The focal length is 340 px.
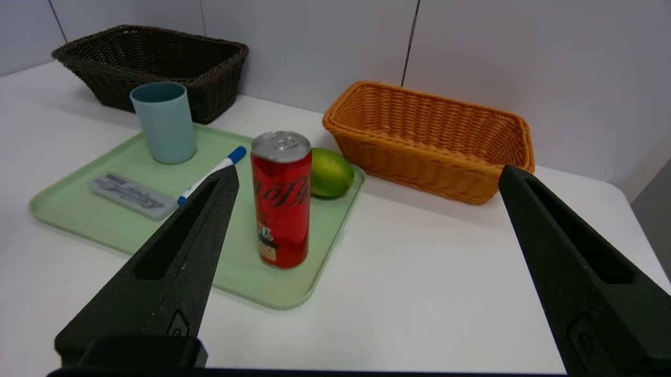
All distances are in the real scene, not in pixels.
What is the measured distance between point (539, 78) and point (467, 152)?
15.3cm

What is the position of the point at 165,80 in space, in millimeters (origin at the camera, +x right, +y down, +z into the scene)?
(-260, -167, 510)

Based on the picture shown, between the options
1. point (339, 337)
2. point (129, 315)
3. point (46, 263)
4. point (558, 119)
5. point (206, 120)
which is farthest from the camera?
point (206, 120)

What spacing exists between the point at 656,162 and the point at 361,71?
1.626 feet

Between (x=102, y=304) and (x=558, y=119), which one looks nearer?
(x=102, y=304)

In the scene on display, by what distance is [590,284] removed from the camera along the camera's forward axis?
7.2 cm

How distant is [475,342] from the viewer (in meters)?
0.336

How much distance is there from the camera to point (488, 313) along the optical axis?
0.362 meters

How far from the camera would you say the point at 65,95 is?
65.4 cm

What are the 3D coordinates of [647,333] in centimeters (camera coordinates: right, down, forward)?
(5.6, 2.6, 6.2)

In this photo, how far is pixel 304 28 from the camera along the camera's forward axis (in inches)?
23.08

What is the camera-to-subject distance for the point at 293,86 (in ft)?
2.187

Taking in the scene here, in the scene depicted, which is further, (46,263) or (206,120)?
(206,120)

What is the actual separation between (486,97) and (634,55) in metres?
0.190

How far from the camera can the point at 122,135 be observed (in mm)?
567

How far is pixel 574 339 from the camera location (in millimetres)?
76

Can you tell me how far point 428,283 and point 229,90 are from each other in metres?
0.494
